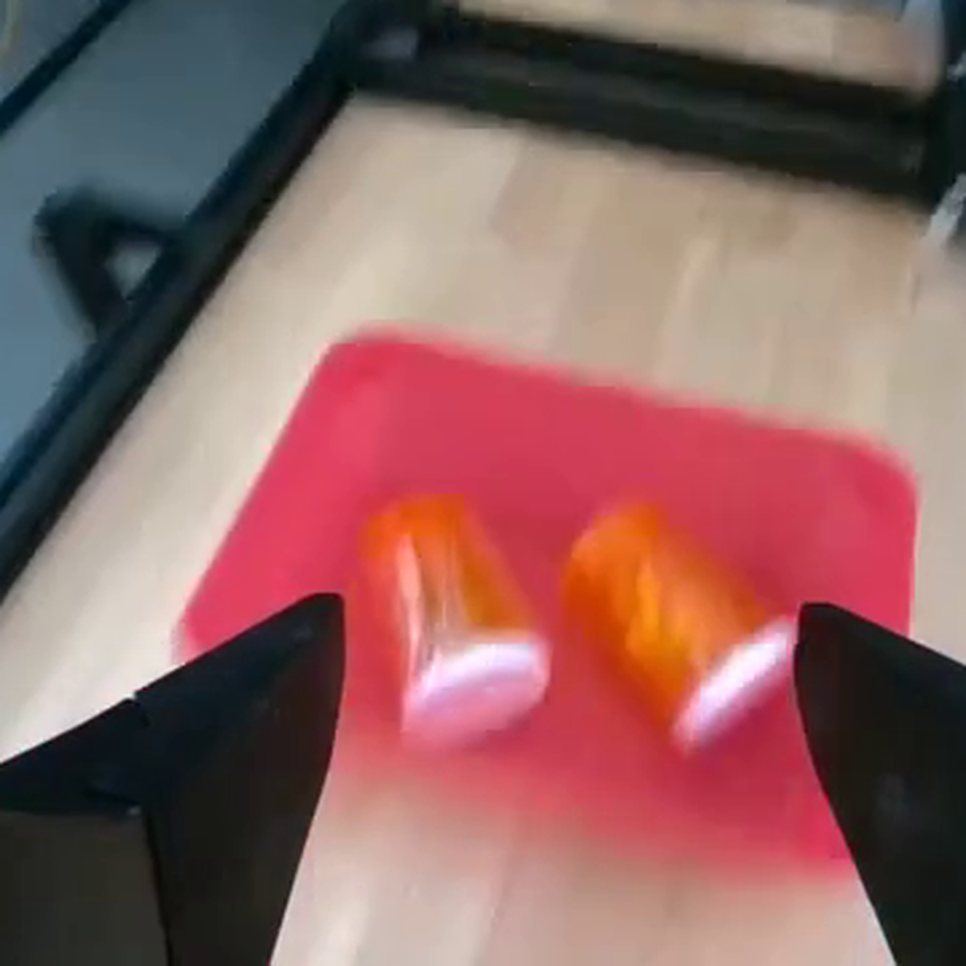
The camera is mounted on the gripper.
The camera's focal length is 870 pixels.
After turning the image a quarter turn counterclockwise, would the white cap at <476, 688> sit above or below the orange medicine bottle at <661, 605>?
below
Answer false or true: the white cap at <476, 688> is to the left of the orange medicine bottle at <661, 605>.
true
